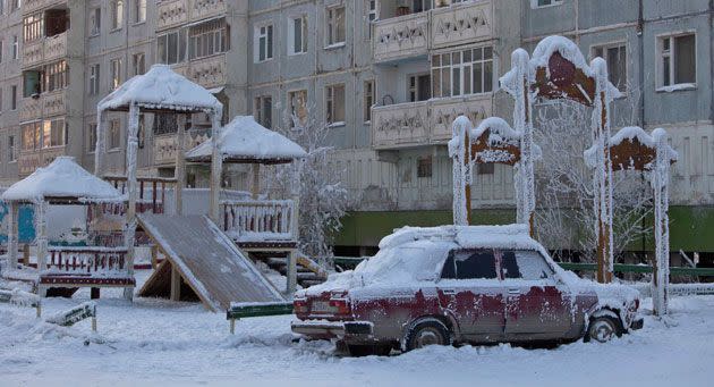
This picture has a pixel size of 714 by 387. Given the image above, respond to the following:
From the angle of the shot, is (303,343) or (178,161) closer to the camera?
(303,343)

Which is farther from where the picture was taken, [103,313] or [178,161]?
[178,161]

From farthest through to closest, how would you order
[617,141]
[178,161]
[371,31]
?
1. [371,31]
2. [178,161]
3. [617,141]

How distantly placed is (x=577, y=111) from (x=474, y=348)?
18.7 m

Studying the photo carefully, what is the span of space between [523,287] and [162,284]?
13.5m

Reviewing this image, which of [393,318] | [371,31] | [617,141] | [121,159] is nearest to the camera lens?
[393,318]

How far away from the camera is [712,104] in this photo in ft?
100

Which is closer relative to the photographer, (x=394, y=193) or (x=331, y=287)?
(x=331, y=287)

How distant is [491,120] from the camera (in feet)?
66.1

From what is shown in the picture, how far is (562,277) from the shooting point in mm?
16297

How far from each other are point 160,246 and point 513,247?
34.1 ft

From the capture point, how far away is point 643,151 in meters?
21.6

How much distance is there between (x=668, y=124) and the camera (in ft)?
103

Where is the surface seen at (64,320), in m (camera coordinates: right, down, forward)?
(-4.27, 1.85, 17.58)

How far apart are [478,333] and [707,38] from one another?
1748 cm

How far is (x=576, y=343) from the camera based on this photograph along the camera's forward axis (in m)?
16.2

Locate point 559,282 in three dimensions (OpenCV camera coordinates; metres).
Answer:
(2.72, 1.19, 16.22)

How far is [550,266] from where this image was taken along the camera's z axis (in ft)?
53.8

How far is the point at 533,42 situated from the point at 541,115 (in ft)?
7.12

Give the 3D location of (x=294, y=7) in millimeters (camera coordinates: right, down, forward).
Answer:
(-2280, -6737, 43719)

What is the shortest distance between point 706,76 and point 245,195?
1244cm

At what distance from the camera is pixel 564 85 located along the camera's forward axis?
2100 centimetres

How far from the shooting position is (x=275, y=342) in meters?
17.2
